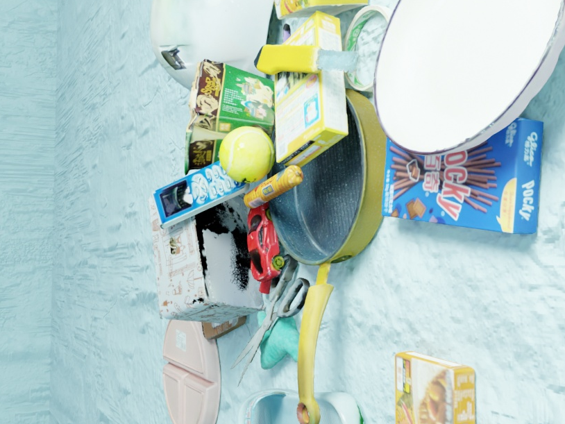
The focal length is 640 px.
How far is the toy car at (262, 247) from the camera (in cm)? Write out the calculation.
Opposite edges: (252, 208), (270, 280)
Physical size ≈ 9.2 cm
Size in pixels = √((270 - 252)² + (280 - 208)²) = 74 px
Depth = focal length · physical size / size in pixels = 640 · 9.2 / 74 = 79.6 cm
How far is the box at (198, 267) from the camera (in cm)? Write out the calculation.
Opposite edges: (217, 204), (217, 325)
Physical size ≈ 17.0 cm
Size in pixels = 325 - 204 = 121 px
Depth = focal length · physical size / size in pixels = 640 · 17.0 / 121 = 89.9 cm
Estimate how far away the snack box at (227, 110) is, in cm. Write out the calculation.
Opposite edges: (206, 59), (206, 165)
Physical size ≈ 13.4 cm
Size in pixels = 165 - 59 = 106 px
Depth = focal length · physical size / size in pixels = 640 · 13.4 / 106 = 80.9 cm
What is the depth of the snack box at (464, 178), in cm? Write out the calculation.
Opposite edges: (384, 175), (540, 175)
Physical size ≈ 12.9 cm
Size in pixels = 540 - 384 = 156 px
Depth = focal length · physical size / size in pixels = 640 · 12.9 / 156 = 52.9 cm
